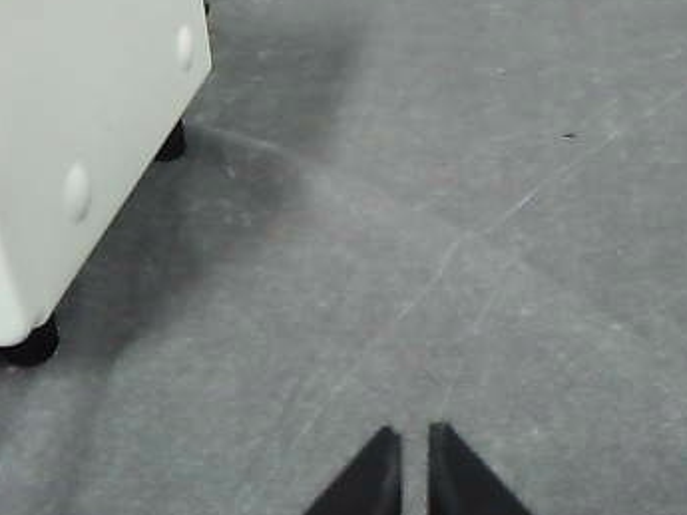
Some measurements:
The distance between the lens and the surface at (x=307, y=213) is 39 cm.
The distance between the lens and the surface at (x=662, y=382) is 29 cm.
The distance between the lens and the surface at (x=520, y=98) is 48 cm.
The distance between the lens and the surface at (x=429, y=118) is 46 cm.
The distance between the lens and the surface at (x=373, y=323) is 33 cm.
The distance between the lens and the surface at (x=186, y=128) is 46 cm.
